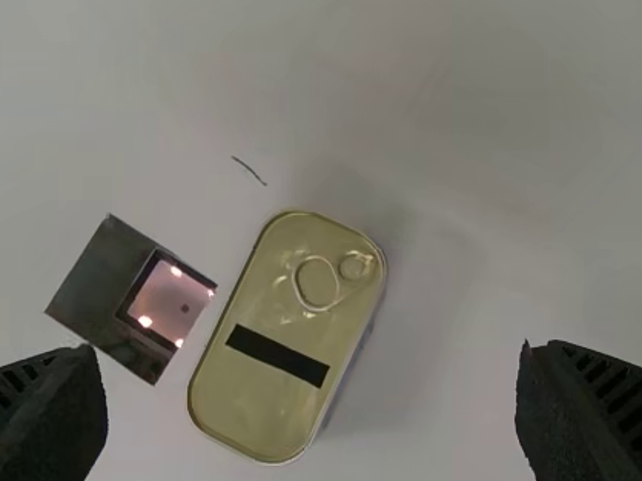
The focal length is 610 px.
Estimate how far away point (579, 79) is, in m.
0.288
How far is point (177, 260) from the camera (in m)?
0.301
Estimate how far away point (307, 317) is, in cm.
24.6
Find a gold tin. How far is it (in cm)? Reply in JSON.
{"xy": [297, 318], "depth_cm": 24.7}
